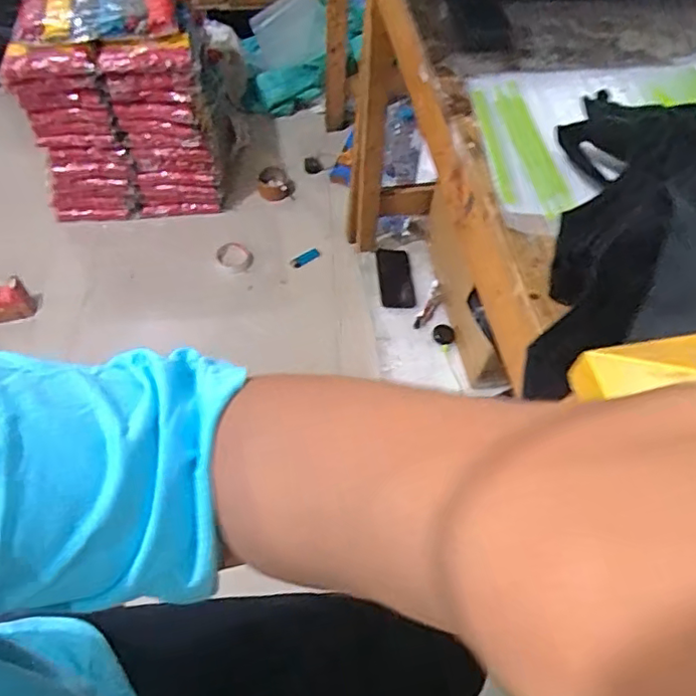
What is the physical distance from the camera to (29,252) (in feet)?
5.085

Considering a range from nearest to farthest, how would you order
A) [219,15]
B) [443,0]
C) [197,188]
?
[443,0], [197,188], [219,15]

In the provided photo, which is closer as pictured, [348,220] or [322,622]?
[322,622]

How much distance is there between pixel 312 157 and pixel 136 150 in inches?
20.50

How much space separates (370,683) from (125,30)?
1246mm

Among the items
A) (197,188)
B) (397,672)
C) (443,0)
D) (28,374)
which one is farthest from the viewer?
(197,188)

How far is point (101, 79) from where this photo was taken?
1.187m

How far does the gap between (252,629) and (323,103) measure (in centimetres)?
156.2

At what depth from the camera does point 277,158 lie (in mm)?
1623

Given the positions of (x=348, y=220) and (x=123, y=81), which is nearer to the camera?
(x=123, y=81)

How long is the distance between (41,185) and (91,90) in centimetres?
31.8

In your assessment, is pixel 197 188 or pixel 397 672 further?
pixel 197 188

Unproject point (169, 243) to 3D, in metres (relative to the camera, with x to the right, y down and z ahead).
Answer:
(-0.469, -0.273, 1.565)

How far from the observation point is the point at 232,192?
5.219 ft

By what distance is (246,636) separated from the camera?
0.575m

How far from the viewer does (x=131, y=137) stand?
1330 mm

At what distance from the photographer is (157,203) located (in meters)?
1.492

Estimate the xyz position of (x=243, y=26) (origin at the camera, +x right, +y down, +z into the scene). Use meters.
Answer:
(-0.318, -0.977, 1.830)

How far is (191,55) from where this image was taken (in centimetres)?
123.4

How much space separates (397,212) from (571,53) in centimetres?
81.2

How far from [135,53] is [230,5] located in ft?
2.411

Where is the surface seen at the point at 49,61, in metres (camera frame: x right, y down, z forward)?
(-0.579, -0.555, 1.153)

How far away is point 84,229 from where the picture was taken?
150.3 centimetres
